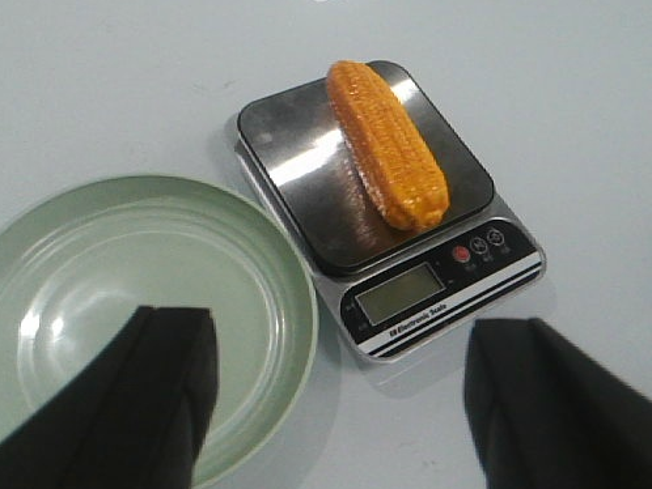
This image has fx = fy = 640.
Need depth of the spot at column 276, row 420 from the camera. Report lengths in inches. 13.5 in
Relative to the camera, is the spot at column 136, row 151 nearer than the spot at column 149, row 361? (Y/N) N
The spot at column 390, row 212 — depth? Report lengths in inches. 15.0 in
